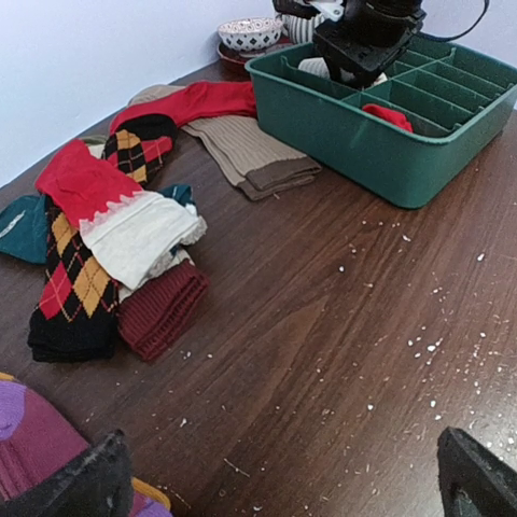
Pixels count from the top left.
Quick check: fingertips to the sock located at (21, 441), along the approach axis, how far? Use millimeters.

around 52 millimeters

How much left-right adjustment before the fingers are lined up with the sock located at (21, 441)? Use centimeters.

left by 17.9 centimeters

